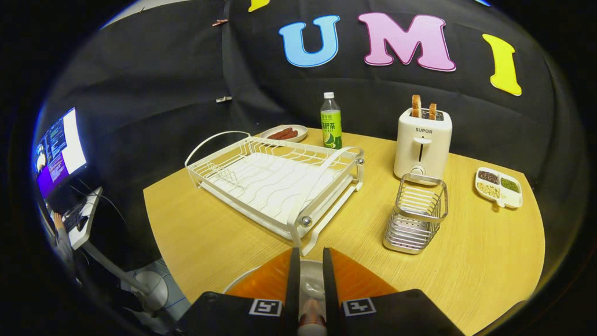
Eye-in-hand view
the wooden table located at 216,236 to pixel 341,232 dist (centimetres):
22.9
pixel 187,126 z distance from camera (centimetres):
91.0
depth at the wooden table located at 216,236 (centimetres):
31.0
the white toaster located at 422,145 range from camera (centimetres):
31.1
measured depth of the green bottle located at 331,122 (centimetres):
50.9
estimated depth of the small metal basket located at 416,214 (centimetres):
18.5
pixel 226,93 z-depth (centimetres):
100.6
